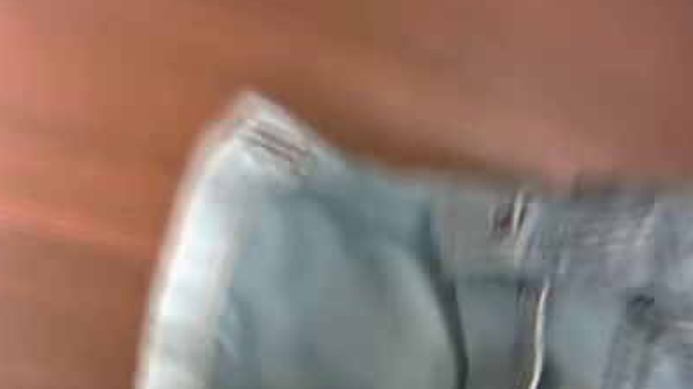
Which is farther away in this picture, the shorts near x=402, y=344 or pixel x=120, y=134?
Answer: Looks like the shorts near x=402, y=344.
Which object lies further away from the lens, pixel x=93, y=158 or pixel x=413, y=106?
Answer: Pixel x=413, y=106 is deeper.
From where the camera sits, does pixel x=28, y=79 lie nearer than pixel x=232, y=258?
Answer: Yes.
